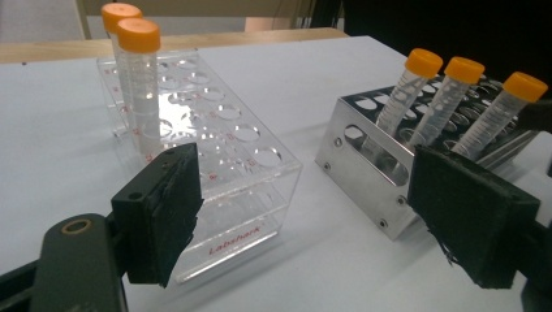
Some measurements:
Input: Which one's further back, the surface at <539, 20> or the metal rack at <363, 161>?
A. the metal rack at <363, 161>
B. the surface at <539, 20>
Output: B
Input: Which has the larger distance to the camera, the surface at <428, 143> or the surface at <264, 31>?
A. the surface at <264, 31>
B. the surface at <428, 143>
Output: A
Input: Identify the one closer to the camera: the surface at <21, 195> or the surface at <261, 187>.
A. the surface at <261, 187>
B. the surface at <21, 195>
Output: A
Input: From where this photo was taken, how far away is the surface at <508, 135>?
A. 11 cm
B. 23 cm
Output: B
